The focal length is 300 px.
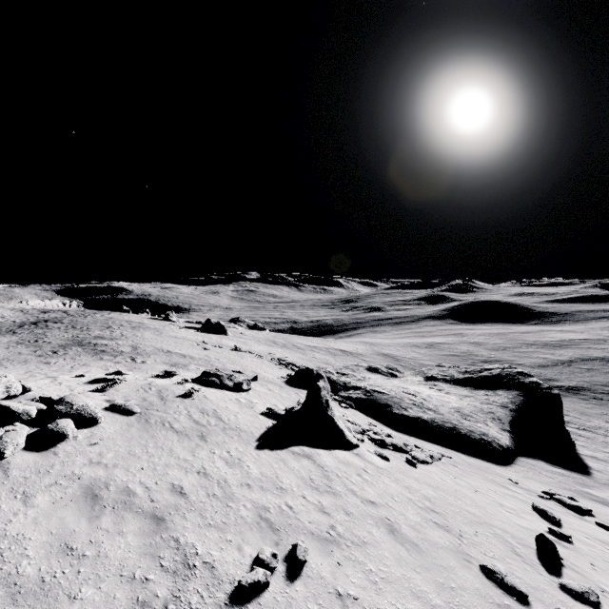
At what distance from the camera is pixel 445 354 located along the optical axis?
217 ft

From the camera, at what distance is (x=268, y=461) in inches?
439

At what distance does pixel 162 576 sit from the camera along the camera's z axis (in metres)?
6.05

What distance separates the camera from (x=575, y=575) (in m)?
9.55

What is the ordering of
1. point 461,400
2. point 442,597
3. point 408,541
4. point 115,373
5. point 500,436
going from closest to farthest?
1. point 442,597
2. point 408,541
3. point 115,373
4. point 500,436
5. point 461,400

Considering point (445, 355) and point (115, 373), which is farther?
point (445, 355)

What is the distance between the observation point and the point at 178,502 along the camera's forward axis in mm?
8016

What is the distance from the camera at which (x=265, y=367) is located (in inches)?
1362

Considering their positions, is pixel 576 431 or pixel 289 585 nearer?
pixel 289 585

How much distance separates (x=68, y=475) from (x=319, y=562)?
6774 mm

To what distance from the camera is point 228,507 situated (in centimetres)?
838

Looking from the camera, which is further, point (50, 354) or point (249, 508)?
point (50, 354)

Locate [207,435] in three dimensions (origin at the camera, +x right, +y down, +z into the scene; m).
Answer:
(-3.73, 5.06, 11.77)

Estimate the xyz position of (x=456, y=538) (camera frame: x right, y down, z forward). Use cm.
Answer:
(490, 754, 983)

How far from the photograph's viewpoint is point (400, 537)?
905 centimetres

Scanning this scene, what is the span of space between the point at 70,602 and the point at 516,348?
83.3 meters

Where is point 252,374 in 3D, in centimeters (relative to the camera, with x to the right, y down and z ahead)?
(-472, 636, 2770)

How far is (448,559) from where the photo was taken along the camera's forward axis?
8.66 m

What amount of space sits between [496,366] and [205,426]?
40470 mm

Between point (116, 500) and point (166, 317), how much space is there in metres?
63.7

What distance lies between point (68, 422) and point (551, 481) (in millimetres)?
25639

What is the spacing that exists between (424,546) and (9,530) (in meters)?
10.1

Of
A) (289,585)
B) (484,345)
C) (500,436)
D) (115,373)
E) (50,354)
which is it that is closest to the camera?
(289,585)
